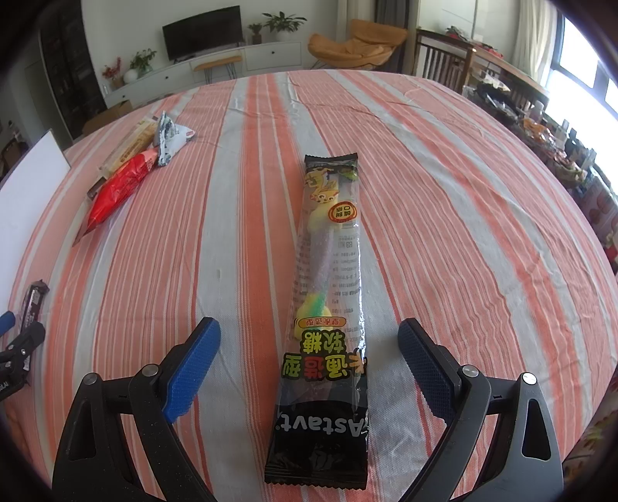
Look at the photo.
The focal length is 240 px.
Question: Depth of pixel x=213, y=74 from the viewer?
(1) 0.897m (2) 1.815m
Answer: 2

Question: How far does the camera sit from pixel x=479, y=128?
(1) 0.127m (2) 0.266m (3) 0.060m
Answer: 2

Question: Who's closer to the camera, pixel x=247, y=356 or pixel x=342, y=451?
(1) pixel x=247, y=356 (2) pixel x=342, y=451
Answer: 2

Question: Can you see whether pixel x=276, y=224 or pixel x=309, y=341 is farther from the camera?
(1) pixel x=309, y=341 (2) pixel x=276, y=224
Answer: 2

Question: depth of pixel x=255, y=324
(1) 0.117m (2) 0.335m (3) 0.166m (4) 0.236m
Answer: 1

Question: Straight-line distance, pixel x=276, y=224 to pixel x=479, y=128?
(1) 1.279m (2) 0.368m (3) 0.686m (4) 2.385m
Answer: 2

